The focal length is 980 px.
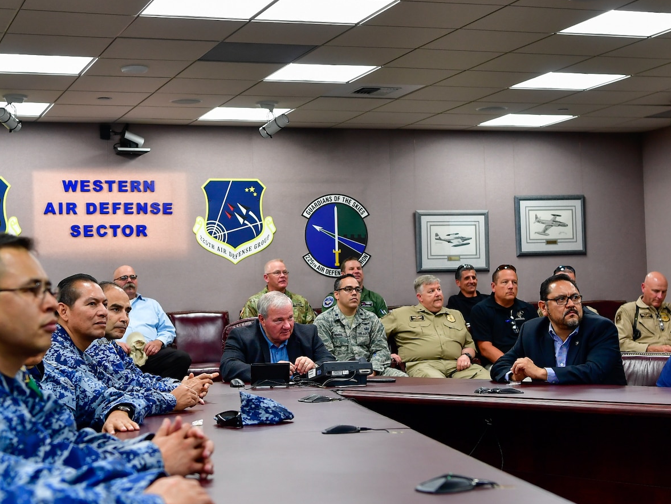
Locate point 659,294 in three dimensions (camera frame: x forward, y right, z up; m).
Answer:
(8.46, 2.77, -0.36)

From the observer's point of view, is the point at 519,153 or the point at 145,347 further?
the point at 519,153

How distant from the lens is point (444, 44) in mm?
7317

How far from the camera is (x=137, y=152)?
10.1m

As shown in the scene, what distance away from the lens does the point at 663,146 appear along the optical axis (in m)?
11.4

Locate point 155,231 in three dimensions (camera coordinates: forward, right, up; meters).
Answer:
(10.21, -1.88, 0.21)

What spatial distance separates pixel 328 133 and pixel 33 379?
8.30m

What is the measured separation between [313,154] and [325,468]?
864cm

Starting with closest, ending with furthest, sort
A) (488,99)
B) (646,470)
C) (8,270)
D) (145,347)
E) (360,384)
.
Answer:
(8,270) < (646,470) < (360,384) < (145,347) < (488,99)

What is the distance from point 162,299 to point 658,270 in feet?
19.0

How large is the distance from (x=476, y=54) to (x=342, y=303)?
230 centimetres

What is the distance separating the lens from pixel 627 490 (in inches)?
165

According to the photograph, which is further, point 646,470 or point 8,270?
point 646,470

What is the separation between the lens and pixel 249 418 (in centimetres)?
331

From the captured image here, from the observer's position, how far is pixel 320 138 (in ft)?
35.6

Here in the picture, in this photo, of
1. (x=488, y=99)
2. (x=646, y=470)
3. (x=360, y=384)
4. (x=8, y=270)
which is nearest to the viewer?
(x=8, y=270)

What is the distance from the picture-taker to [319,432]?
3036 mm

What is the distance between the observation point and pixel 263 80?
27.2 feet

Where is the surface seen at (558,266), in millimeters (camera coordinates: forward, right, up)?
(11436, 2588, -162)

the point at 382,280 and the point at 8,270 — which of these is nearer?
the point at 8,270

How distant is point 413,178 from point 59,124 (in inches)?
154

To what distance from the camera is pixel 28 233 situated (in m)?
9.61

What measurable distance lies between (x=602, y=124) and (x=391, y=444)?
9.13 meters
